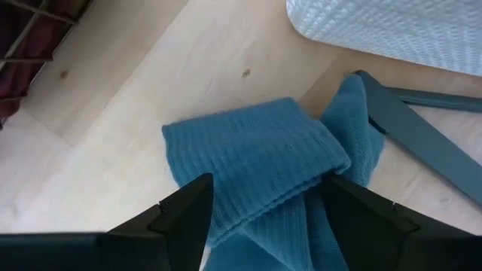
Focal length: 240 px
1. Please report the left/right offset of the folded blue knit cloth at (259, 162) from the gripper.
About 0.2 cm left.
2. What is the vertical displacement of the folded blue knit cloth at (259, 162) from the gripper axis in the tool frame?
Offset is 0.5 cm up.
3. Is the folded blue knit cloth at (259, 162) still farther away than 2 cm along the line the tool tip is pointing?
no
